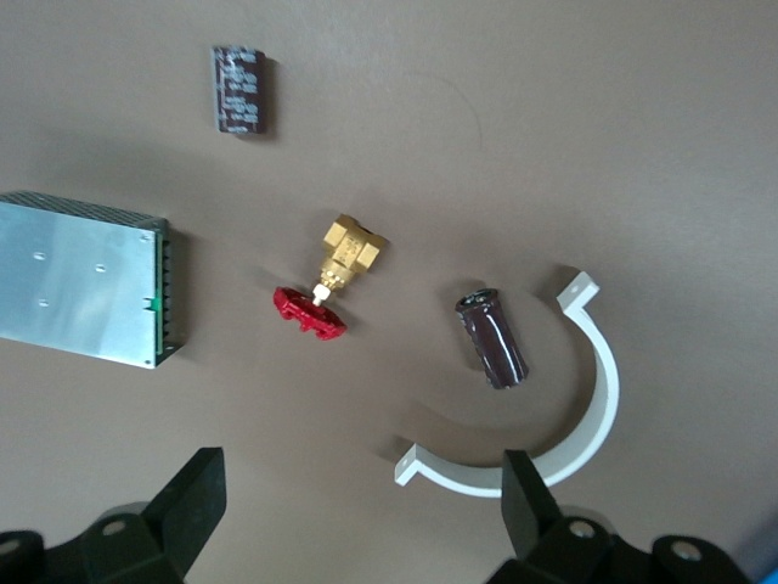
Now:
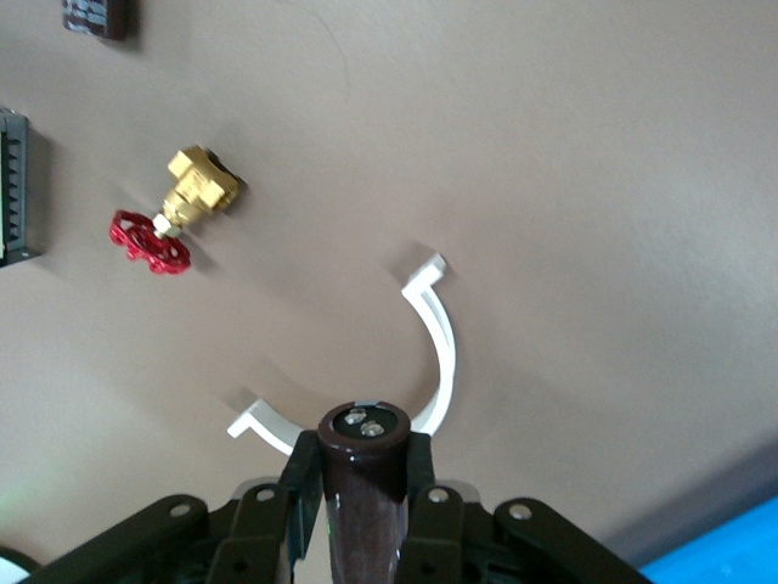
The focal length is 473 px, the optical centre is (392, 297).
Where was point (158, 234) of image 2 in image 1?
[317, 302]
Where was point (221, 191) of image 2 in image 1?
[376, 251]
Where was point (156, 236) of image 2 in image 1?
[315, 304]
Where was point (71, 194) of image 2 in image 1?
[211, 282]
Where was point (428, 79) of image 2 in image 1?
[555, 117]
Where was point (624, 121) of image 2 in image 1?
[742, 120]
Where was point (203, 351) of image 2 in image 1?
[353, 408]
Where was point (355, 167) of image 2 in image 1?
[493, 206]
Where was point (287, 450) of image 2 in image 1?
[459, 489]
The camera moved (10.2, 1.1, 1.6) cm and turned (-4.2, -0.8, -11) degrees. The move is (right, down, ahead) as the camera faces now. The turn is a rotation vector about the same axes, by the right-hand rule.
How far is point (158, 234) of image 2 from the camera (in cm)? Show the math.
Match in image 1: (317, 302)
Lens distortion: small
Without the rotation = (317, 302) rotated by (4.2, 0.8, 11) degrees = (327, 254)
Parallax in x = 327 − 158 = 169 px
Pixels from centre = 327 − 392 = -65 px
Depth = (focal length × move right − pixels from centre × move ahead) / parallax = (473 × 10.2 − (-65) × 1.6) / 169 = (4824.6 − (-104)) / 169 = 4928.6 / 169 = 29.2 cm
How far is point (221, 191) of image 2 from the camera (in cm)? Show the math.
Match in image 1: (376, 251)
Lens distortion: small
Without the rotation = (376, 251) rotated by (4.2, 0.8, 11) degrees = (395, 214)
Parallax in x = 395 − 221 = 174 px
Pixels from centre = 395 − 392 = 3 px
Depth = (focal length × move right − pixels from centre × move ahead) / parallax = (473 × 10.2 − 3 × 1.6) / 174 = (4824.6 − 4.8) / 174 = 4819.8 / 174 = 27.7 cm
